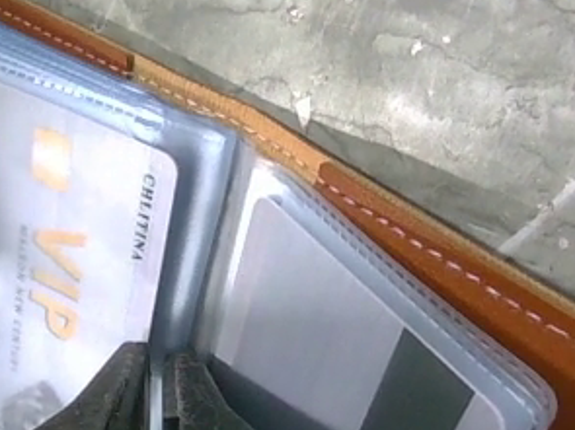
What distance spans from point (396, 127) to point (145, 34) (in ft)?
0.17

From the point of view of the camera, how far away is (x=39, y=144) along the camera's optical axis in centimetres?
13.7

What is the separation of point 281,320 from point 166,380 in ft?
0.07

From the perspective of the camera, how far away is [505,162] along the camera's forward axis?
109 millimetres

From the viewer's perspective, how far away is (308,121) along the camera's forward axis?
125 mm

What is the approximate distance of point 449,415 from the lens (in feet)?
0.33

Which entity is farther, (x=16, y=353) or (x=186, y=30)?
(x=16, y=353)

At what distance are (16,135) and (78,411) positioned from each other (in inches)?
2.39

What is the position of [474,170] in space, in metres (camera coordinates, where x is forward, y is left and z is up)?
(0.112, -0.026, 0.006)

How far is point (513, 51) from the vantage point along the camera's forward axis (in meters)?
0.10

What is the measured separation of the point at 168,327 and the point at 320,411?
3.7cm

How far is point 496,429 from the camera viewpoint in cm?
9.7

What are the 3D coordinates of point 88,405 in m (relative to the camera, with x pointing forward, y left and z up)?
(0.104, 0.028, -0.027)

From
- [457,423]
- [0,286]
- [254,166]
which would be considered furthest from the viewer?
[0,286]

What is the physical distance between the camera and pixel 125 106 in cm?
12.8

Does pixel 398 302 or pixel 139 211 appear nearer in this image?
pixel 398 302

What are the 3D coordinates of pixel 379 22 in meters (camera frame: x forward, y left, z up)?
(0.114, -0.013, 0.027)

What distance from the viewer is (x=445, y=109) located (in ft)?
0.37

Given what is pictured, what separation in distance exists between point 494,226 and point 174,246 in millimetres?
53

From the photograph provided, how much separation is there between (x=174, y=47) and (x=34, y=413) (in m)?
0.09

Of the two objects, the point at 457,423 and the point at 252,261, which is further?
the point at 252,261

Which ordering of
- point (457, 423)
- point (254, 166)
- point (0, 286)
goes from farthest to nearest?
point (0, 286)
point (254, 166)
point (457, 423)

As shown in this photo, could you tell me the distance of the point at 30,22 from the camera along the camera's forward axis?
149mm
